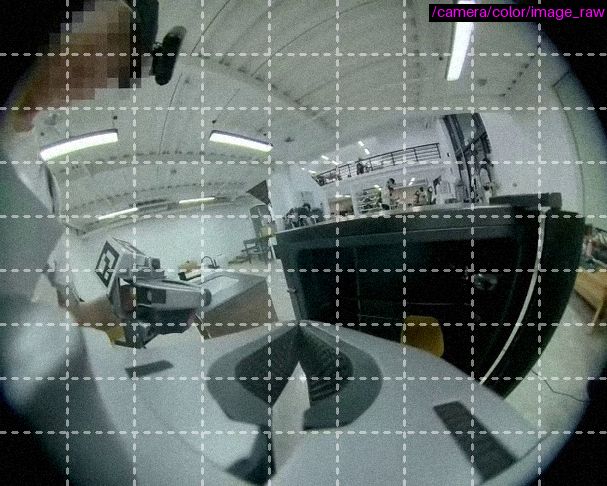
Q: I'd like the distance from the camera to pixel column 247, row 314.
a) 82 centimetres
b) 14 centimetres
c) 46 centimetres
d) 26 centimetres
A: a
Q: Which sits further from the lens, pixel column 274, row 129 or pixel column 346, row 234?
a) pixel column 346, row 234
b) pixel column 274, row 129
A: b
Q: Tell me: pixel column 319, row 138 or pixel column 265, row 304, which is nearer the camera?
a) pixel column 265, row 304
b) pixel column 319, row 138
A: a
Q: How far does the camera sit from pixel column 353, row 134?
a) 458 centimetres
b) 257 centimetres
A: b
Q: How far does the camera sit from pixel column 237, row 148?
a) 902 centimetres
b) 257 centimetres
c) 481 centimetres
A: b
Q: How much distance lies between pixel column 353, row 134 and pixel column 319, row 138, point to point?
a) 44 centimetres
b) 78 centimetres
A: b
